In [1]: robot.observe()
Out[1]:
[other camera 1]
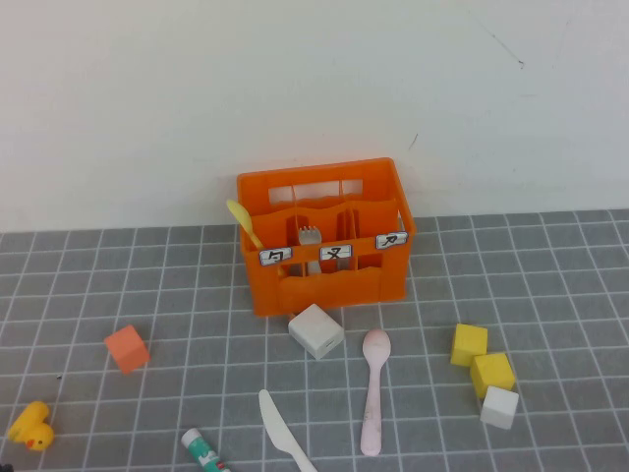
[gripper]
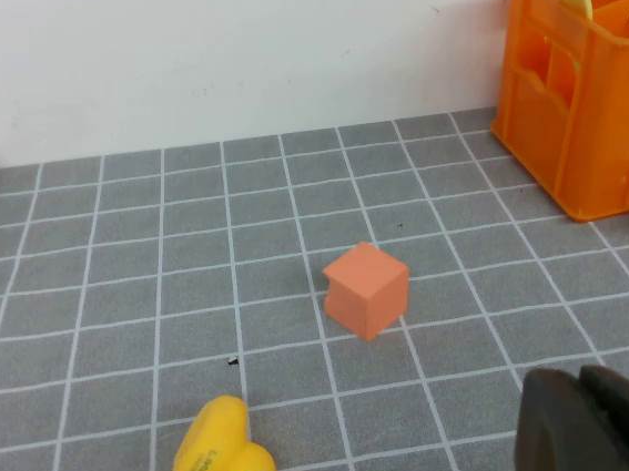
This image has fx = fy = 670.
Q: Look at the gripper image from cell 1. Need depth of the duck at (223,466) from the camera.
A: 30.3 centimetres
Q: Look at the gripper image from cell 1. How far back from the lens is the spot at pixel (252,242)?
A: 47.4 centimetres
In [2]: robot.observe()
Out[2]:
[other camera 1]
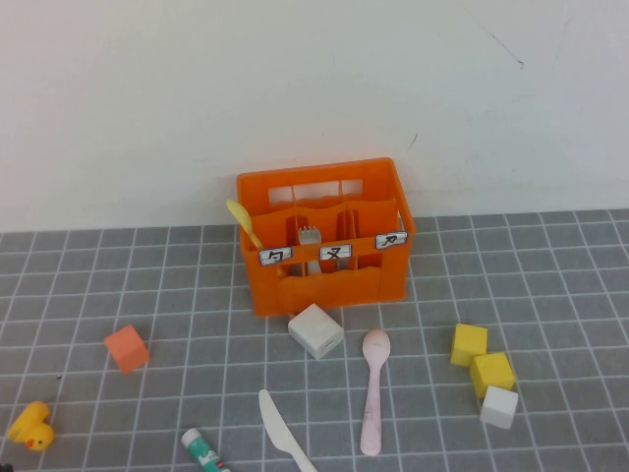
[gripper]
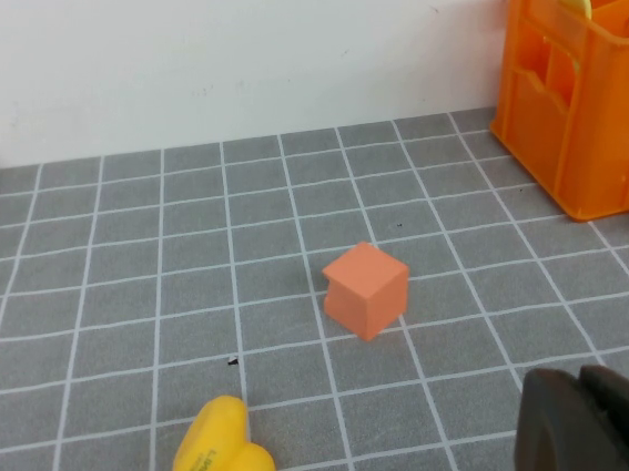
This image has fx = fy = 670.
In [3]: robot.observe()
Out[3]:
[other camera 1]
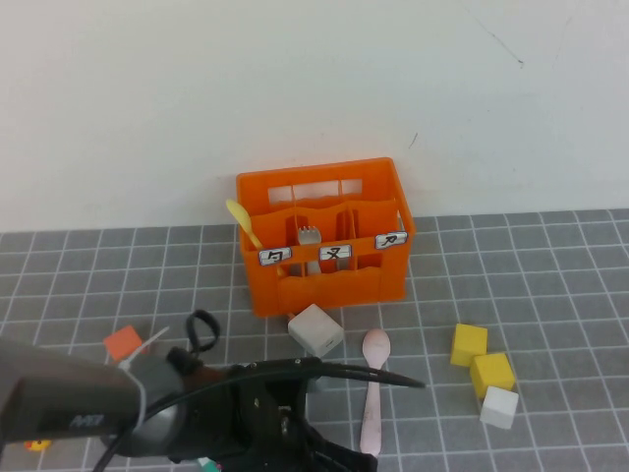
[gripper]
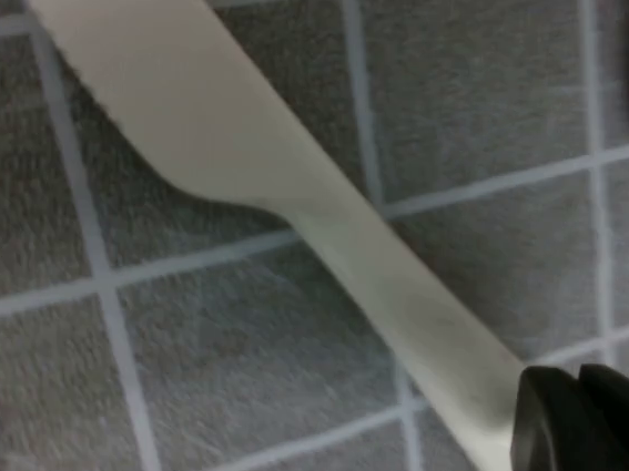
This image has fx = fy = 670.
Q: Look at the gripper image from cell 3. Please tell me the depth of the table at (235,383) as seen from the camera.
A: 12.7 centimetres
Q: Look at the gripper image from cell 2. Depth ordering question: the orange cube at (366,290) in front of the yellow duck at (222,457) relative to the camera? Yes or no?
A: no
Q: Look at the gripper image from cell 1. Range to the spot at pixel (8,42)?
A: 50.3 centimetres
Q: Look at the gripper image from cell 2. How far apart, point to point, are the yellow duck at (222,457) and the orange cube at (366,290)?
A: 12.4 centimetres
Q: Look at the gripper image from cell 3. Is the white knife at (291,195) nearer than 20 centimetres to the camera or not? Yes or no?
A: yes
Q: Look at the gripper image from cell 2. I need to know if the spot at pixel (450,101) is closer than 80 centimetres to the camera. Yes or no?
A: yes
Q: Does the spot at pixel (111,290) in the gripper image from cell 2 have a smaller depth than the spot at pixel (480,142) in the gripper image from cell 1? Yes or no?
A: yes
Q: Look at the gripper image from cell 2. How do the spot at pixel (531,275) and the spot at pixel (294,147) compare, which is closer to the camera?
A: the spot at pixel (531,275)
